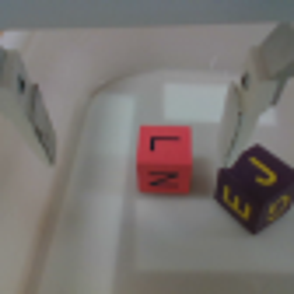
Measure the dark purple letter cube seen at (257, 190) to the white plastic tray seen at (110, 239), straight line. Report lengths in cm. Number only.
9.6
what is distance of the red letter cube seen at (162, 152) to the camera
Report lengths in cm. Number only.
23.8
